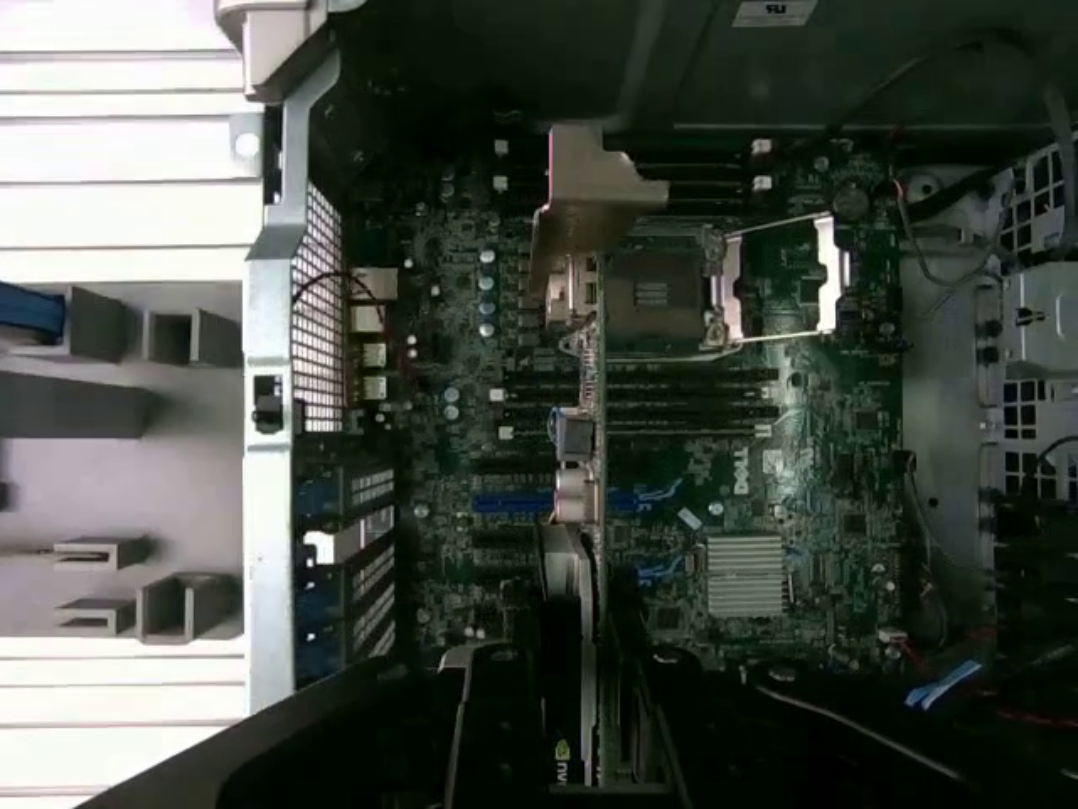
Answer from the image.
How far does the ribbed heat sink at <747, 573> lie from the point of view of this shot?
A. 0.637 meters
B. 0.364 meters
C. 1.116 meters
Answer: B.
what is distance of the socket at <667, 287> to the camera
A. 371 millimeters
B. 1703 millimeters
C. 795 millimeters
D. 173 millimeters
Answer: A.
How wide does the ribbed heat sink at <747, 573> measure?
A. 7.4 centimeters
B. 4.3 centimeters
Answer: B.
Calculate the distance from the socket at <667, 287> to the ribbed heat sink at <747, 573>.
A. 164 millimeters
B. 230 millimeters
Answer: A.
